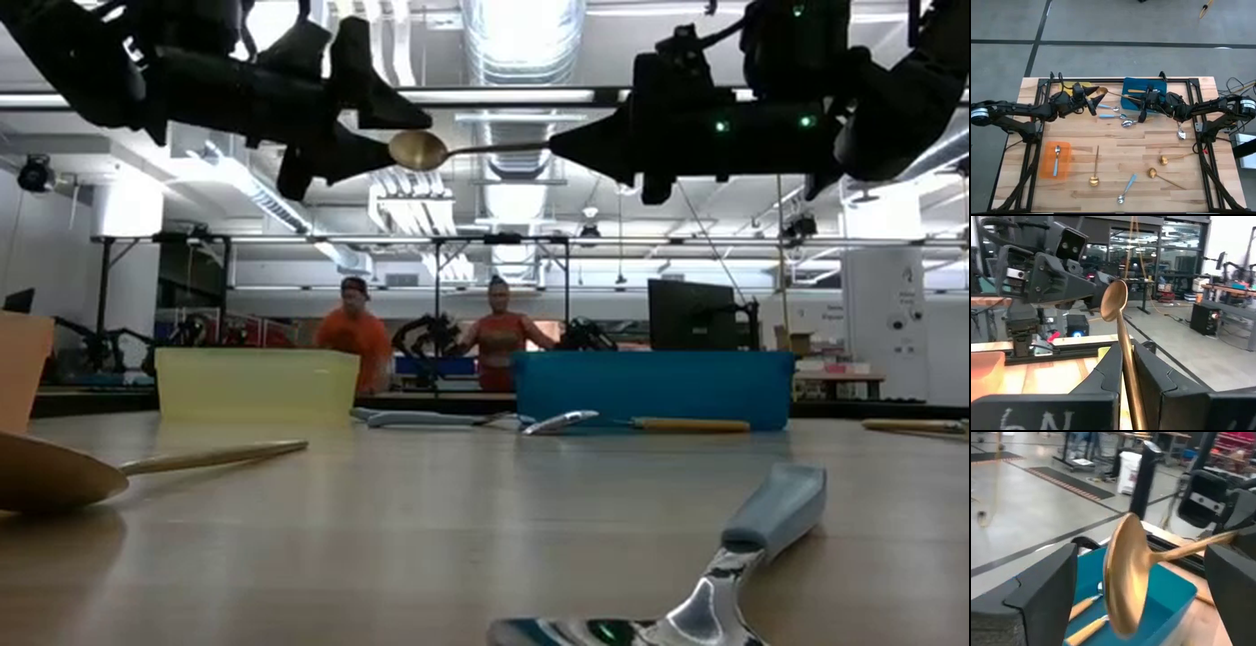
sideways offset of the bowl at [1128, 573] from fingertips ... 0.6 cm left
